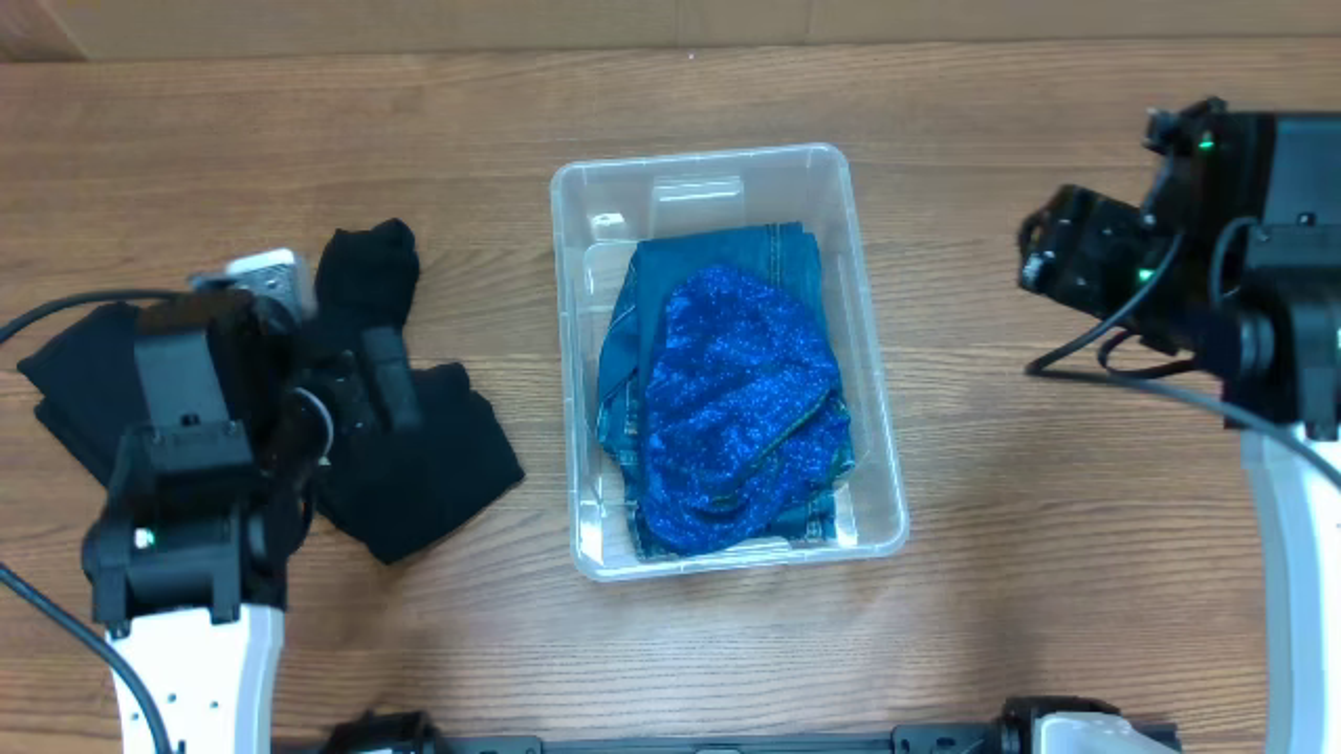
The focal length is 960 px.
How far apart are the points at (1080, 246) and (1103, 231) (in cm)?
1.5
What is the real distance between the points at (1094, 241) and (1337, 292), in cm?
16.8
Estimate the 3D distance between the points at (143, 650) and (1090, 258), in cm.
53.4
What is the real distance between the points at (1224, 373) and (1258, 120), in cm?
12.5
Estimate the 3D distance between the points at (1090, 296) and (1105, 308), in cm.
1.3
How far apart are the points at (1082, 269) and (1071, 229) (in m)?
0.03
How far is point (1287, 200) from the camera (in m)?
0.43
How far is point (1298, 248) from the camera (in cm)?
44.0
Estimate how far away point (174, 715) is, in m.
0.41
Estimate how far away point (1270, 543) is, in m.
0.42
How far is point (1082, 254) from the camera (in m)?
0.56
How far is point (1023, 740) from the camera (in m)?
0.70
